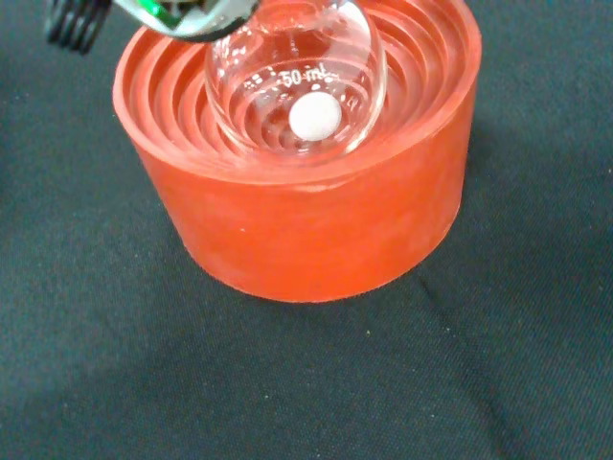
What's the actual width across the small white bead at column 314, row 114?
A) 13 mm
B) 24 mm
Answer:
A
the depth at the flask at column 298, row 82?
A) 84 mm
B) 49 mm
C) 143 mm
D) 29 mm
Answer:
C
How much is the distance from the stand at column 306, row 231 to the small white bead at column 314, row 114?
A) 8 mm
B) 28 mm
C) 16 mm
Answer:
B
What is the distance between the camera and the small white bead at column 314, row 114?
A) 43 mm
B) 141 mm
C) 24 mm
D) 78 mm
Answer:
B
